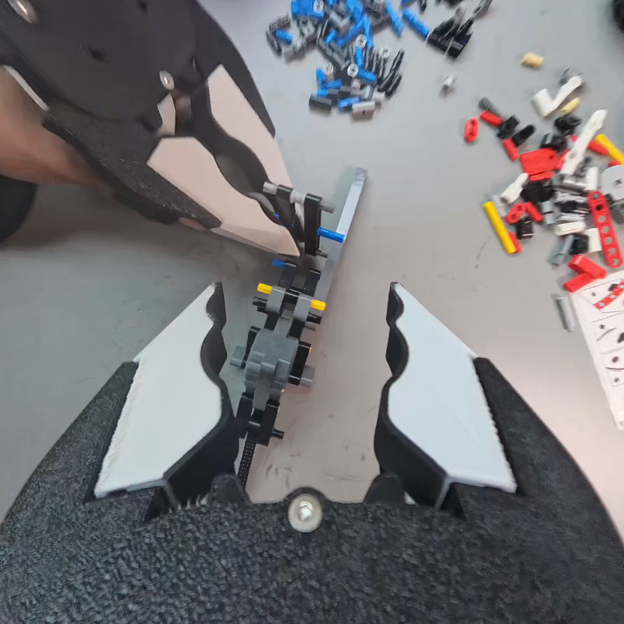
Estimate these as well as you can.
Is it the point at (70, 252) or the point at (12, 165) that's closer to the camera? the point at (12, 165)
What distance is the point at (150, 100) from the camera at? 124 millimetres
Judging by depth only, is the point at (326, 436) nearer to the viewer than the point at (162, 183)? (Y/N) N
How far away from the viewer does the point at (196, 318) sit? 107 millimetres
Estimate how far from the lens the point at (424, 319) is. 108 millimetres
